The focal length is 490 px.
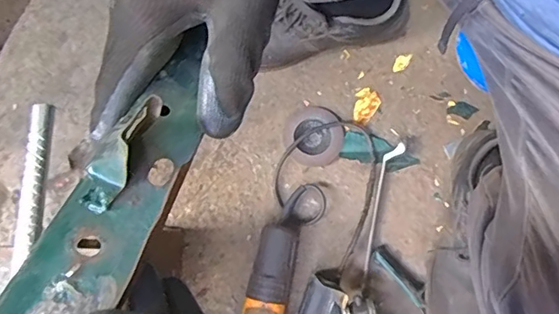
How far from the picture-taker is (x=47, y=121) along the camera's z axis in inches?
20.23

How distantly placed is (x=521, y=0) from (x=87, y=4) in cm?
68.6

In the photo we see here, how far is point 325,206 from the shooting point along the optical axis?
2.426 feet

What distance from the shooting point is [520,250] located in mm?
350

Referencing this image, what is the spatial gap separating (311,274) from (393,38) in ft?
1.265

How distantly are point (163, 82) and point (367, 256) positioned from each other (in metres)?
0.522

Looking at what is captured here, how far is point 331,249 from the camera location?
0.727 m

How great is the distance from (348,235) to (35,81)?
539mm

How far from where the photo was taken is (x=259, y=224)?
0.748m

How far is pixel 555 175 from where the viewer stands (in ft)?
1.105

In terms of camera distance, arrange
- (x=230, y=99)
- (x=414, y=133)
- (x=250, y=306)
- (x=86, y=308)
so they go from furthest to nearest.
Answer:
(x=414, y=133), (x=250, y=306), (x=230, y=99), (x=86, y=308)

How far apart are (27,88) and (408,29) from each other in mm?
604

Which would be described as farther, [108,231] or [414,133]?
[414,133]

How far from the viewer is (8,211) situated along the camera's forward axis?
763 millimetres

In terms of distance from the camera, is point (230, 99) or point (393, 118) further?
point (393, 118)

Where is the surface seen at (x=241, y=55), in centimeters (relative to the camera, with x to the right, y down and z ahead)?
(-1.8, -5.0, 24.3)

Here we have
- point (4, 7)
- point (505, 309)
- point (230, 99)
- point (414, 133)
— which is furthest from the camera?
point (4, 7)

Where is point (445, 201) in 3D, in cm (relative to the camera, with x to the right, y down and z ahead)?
(24.9, 6.6, 72.3)

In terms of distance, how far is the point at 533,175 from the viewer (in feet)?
1.138

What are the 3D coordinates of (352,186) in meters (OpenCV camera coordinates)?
(0.112, 0.045, 0.736)

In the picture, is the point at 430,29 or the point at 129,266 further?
the point at 430,29

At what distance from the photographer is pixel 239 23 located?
0.239 meters

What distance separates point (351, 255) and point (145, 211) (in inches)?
20.43
